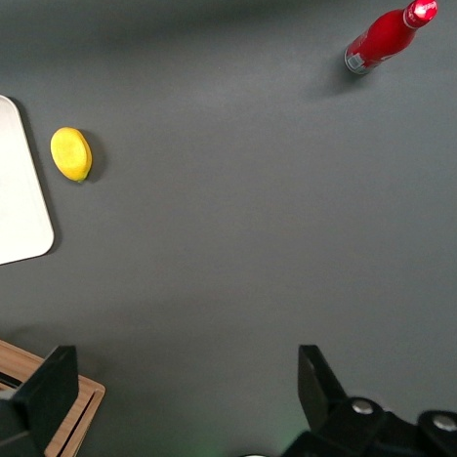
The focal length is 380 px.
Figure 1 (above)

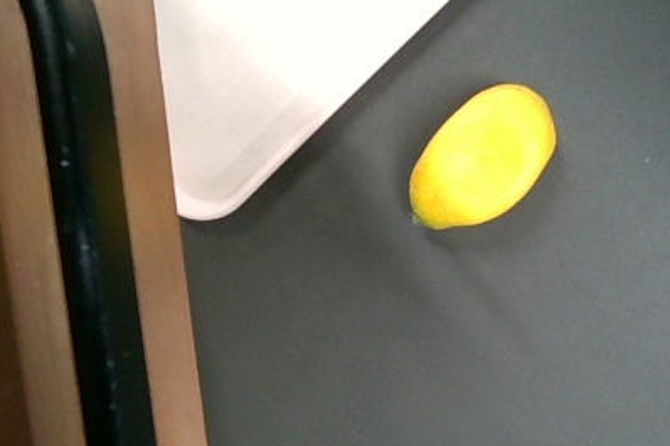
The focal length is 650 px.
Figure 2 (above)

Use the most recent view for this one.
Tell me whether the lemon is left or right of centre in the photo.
right
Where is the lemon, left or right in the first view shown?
left
